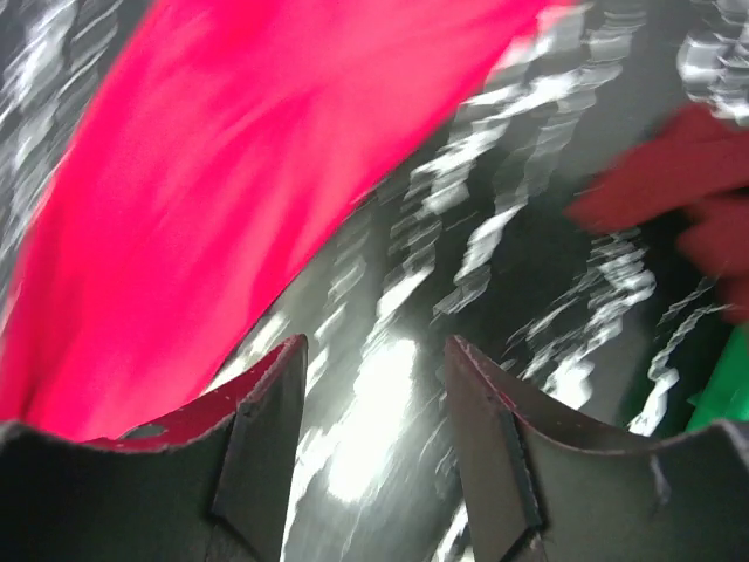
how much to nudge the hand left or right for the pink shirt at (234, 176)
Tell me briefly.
About 0.094 meters to the left, I think.
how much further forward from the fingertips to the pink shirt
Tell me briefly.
About 0.173 meters.
